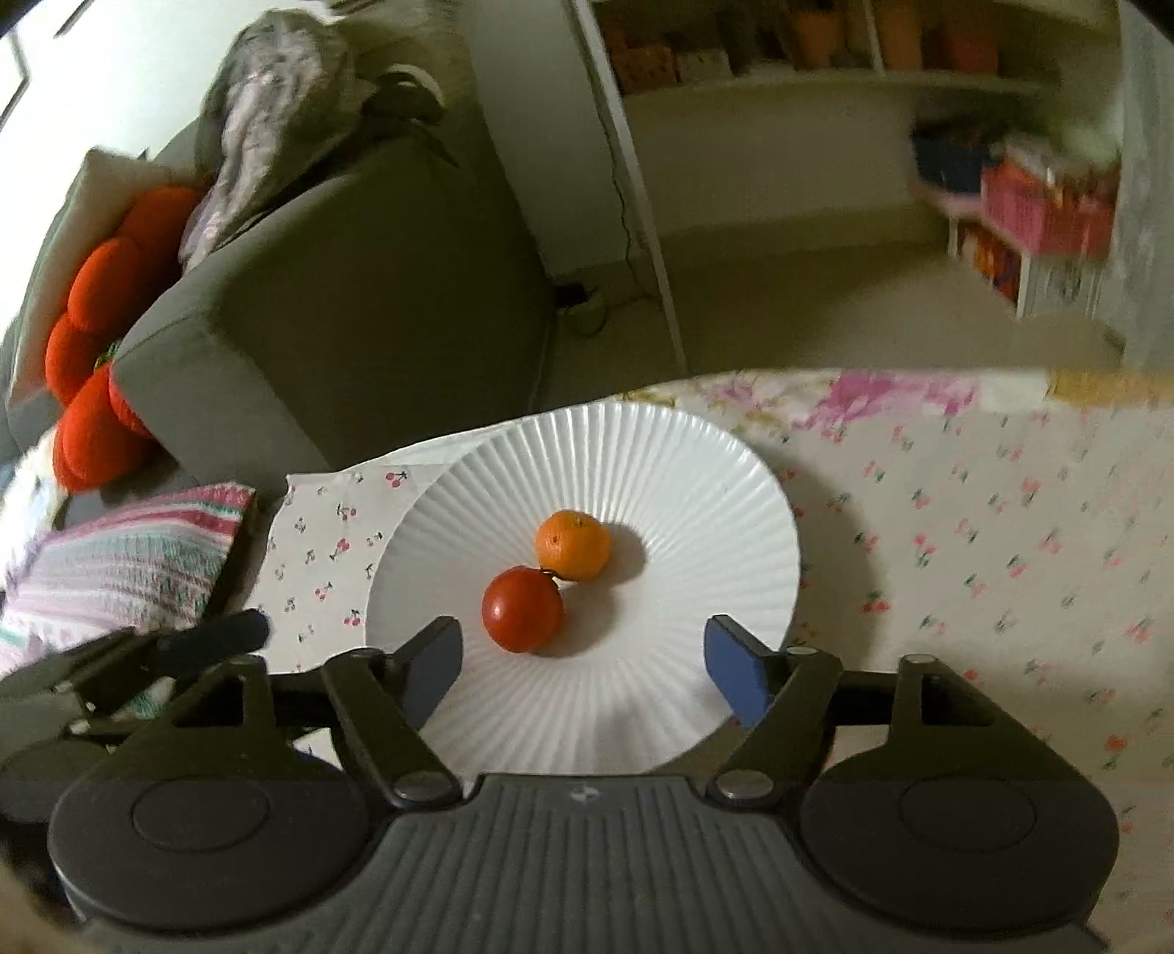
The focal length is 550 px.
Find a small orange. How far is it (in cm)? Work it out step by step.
Location: (574, 545)
Endpoints: (534, 537), (610, 556)
Span in pixels = √((610 - 534)² + (556 - 537)²) = 78 px
True span ≈ 3.9 cm
Depth = focal length · true span / span in pixels = 550 · 3.9 / 78 = 27.5 cm
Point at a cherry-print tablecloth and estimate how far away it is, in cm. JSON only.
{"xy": [991, 557], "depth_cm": 22.3}
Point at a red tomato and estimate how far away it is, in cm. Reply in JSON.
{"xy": [523, 611], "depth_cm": 24.0}
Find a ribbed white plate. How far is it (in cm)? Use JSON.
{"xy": [704, 498], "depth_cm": 26.4}
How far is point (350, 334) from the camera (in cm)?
43.1
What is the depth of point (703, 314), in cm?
101.6
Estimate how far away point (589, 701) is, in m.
0.223
